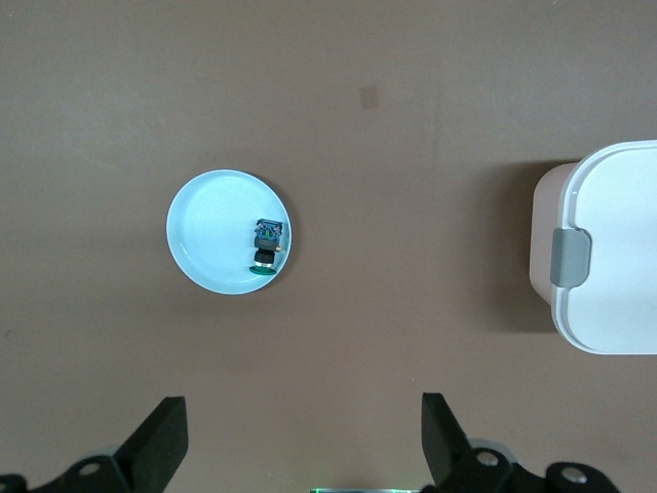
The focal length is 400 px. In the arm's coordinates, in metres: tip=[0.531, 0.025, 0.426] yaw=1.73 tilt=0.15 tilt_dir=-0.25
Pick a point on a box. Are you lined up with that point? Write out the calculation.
Box: at (616, 247)
Where the gripper would land: (342, 225)
Error right in the picture ≈ 0.309 m
Error up in the picture ≈ -0.003 m
Picture right, in the arm's axes = (cos(yaw), sin(yaw)) = (cos(1.73), sin(1.73)) = (-0.159, 0.987)
Picture up, in the arm's axes = (-sin(yaw), cos(yaw)) = (-0.987, -0.159)
Move = error right × picture right + error up × picture up = 0.309 × (-0.159, 0.987) + (-0.003) × (-0.987, -0.159) = (-0.046, 0.305) m
Target = tip + move = (0.531, 0.025) + (-0.046, 0.305) = (0.485, 0.330) m
Length of the move = √((-0.046)² + 0.305²) = 0.308 m
Lined up (within 0.02 m)? 0.308 ≥ 0.02, so no
